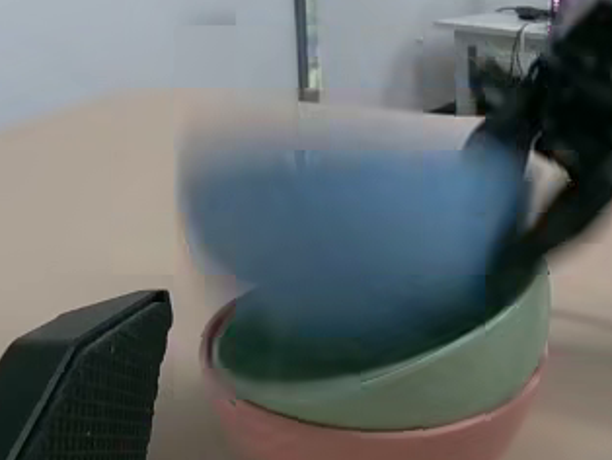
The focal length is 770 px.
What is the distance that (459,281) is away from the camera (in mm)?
245

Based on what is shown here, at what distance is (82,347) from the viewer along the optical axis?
0.254 feet

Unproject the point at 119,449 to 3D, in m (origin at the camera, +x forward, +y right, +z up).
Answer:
(0.083, -0.020, -0.023)

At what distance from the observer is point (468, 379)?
0.231 metres

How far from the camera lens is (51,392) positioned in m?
0.070

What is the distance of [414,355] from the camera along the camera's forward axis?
0.241 metres

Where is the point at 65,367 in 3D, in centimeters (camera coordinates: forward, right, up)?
(7.4, -2.2, -1.3)

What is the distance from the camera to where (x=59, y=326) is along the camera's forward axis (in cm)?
8.5

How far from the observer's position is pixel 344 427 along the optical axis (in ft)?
0.759

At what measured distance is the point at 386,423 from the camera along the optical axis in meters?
0.229

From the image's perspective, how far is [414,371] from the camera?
224mm

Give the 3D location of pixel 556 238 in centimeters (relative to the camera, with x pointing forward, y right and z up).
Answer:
(25.7, 8.5, -0.3)
